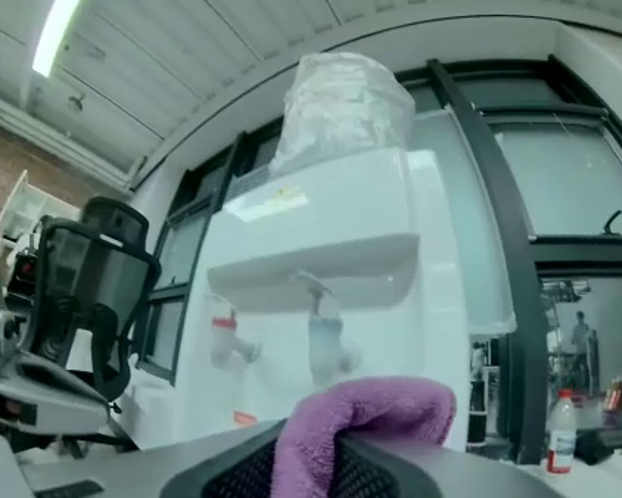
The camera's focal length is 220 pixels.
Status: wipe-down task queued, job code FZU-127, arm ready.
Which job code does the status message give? FZU-127
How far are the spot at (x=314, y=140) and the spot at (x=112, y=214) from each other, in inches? 33.2 in
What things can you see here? I can see a water dispenser, a purple cloth, an office chair, a bottle, windows, shelves and a ceiling light.
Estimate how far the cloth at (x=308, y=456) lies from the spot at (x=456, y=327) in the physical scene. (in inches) 4.5 in
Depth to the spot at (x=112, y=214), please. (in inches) 28.1 in
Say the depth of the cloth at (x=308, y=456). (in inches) 2.2 in
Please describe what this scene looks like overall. The view looks up at a white water dispenser with two taps, in a bright room with dark-framed windows. A purple cloth is at the gripper in the foreground. A black mesh office chair stands to the left, and a bottle with a red and white look is at the lower right.
